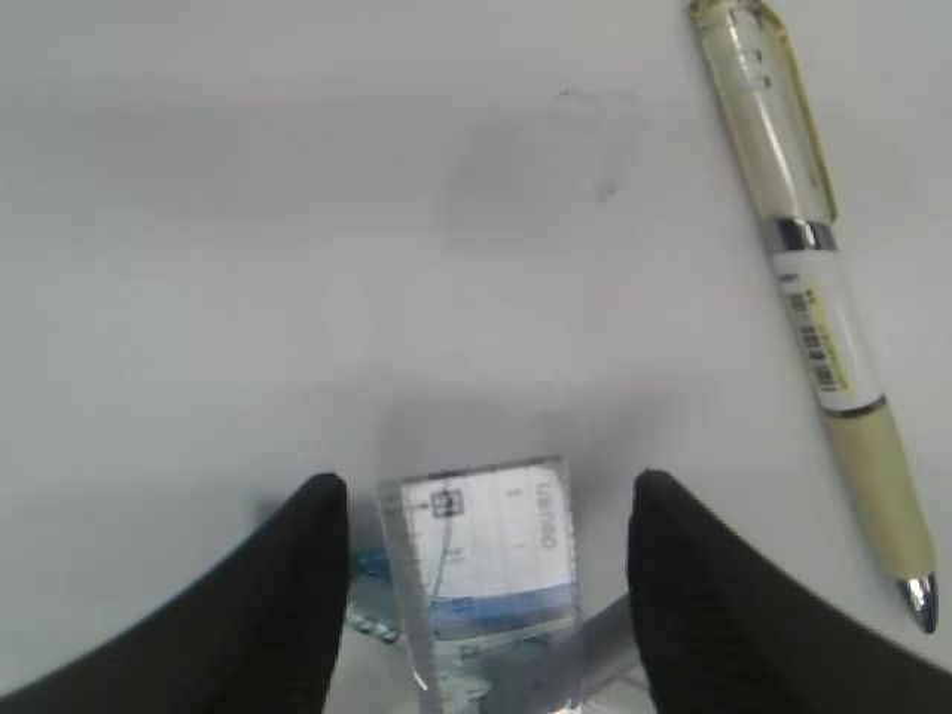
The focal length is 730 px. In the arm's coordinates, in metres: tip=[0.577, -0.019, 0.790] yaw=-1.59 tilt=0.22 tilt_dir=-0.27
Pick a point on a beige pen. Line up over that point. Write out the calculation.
Beige pen: pixel (803, 268)
Where the gripper would land: (489, 526)
Offset right in the image ≈ 0.059 m
Offset up in the image ≈ 0.041 m
Image right, in the arm's axes = (cos(yaw), sin(yaw)) = (cos(-1.59), sin(-1.59)) = (-0.019, -1.000)
Image up, in the arm's axes = (-sin(yaw), cos(yaw)) = (1.000, -0.019)
Move = offset right * image right + offset up * image up = 0.059 * (-0.019, -1.000) + 0.041 * (1.000, -0.019) = (0.040, -0.060) m
New position = tip + move = (0.577, -0.019) + (0.040, -0.060) = (0.617, -0.079) m
Distance to move = sqrt(0.040^2 + (-0.060)^2) = 0.072 m
Lined up before the move (within 0.02 m)? 0.072 >= 0.02, so no
